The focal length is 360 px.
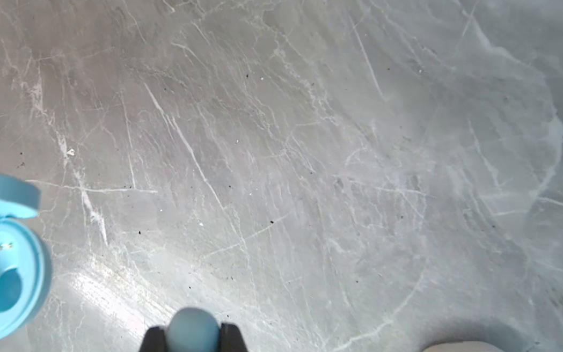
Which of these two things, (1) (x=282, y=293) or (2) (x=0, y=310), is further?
(1) (x=282, y=293)

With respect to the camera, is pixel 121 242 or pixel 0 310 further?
pixel 121 242

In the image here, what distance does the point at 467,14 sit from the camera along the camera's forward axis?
294mm

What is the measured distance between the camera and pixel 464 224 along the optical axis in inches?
11.52

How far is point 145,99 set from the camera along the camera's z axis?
0.296 meters

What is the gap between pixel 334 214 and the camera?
0.293 m

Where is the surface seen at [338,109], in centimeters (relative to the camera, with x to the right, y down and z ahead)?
(4.1, -4.9, 29.4)

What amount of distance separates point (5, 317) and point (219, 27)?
25.2 centimetres

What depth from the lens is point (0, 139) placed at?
29.7 cm

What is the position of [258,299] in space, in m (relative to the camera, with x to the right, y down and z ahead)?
(-0.021, 0.088, 0.293)

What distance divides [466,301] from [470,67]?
15.3 cm

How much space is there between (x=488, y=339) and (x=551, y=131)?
137mm

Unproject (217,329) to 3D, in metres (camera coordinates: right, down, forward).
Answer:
(-0.017, 0.036, 0.095)

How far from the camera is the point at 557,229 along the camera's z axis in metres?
0.292

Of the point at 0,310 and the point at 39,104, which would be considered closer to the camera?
the point at 0,310

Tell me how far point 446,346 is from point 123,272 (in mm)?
239

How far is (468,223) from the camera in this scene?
29.3cm

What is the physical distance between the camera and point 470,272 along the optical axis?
292mm

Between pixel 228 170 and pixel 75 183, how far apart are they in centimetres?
14.1

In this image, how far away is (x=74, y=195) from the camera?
29.6 cm

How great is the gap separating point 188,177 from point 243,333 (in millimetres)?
121
